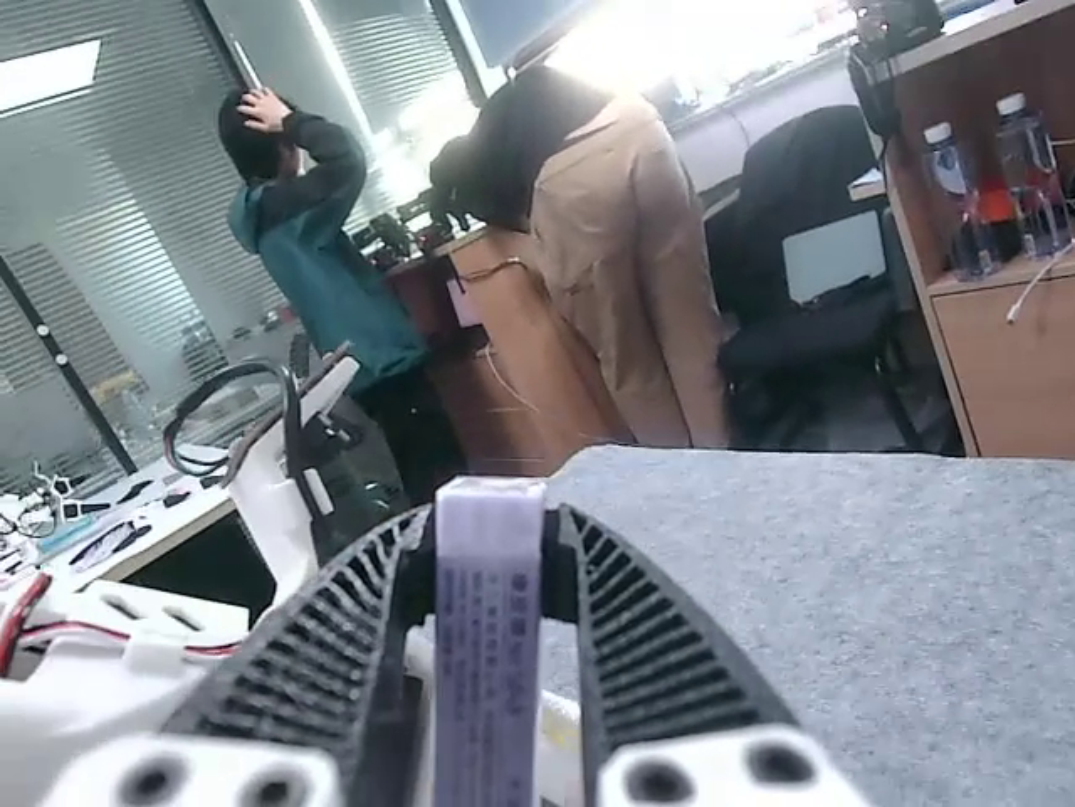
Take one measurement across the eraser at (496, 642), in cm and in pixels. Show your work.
Real size: about 1.7 cm
Endpoints: (435, 642), (539, 643)
Size in the image = sqrt((539 - 435)^2 + (643 - 642)^2) = 104 px
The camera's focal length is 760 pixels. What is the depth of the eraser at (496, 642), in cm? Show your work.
Distance = focal length * real size / size in the image = 760 * 1.7 / 104 = 12.4 cm
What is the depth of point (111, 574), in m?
1.18
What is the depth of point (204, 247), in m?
2.56
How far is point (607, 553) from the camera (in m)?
0.11
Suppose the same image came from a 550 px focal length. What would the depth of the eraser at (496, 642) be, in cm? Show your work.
Distance = focal length * real size / size in the image = 550 * 1.7 / 104 = 9.0 cm
